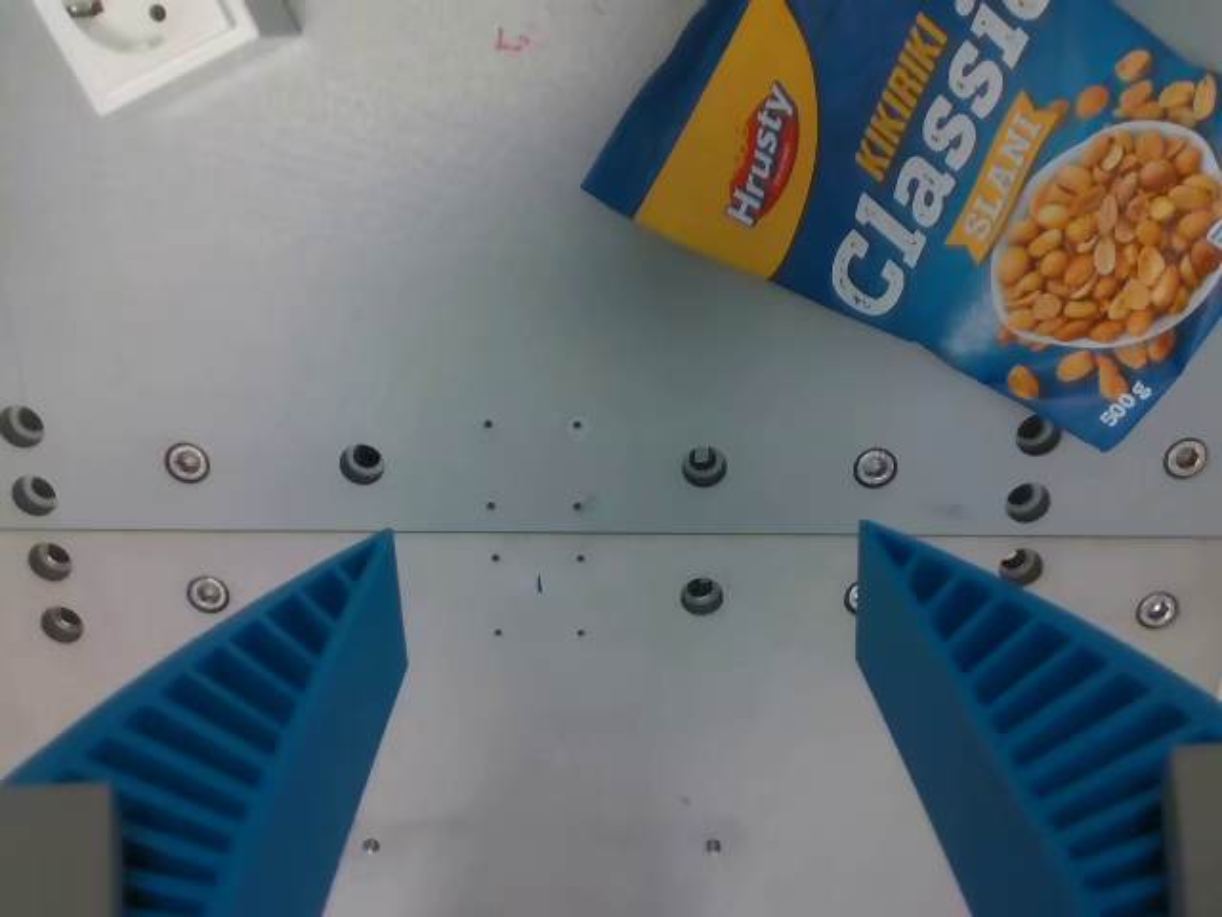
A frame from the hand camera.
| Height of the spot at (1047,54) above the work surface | 3.9 cm |
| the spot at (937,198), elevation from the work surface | 3.3 cm |
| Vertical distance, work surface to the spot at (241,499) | 0.0 cm |
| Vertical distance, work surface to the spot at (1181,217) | 2.5 cm |
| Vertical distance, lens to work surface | 43.6 cm |
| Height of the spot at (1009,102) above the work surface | 3.6 cm |
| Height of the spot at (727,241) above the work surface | 3.2 cm |
